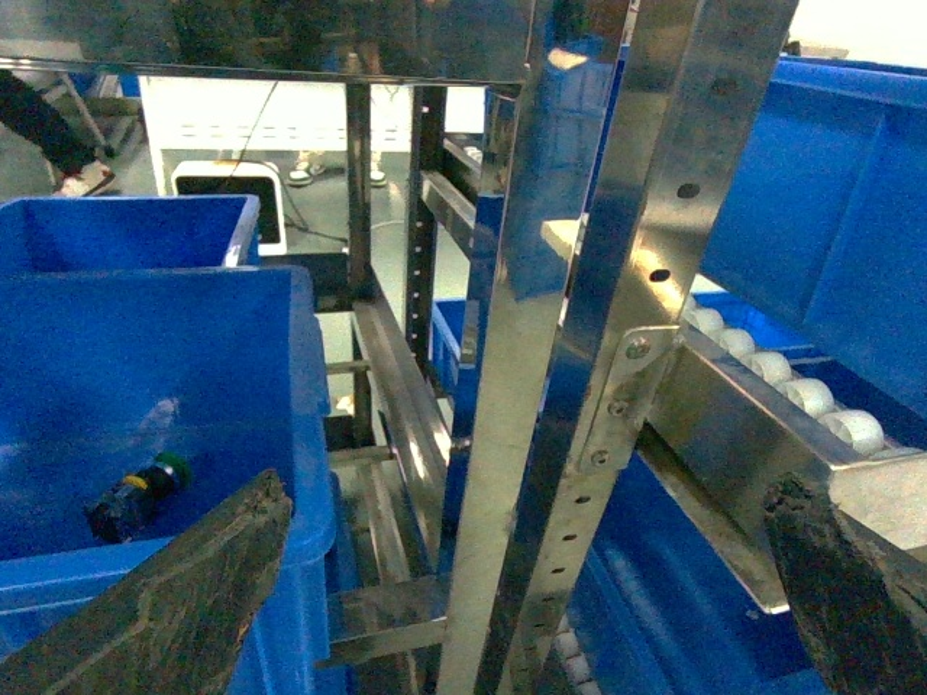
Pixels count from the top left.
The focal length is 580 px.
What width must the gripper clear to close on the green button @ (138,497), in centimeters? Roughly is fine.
4 cm
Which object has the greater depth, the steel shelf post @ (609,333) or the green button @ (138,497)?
the green button
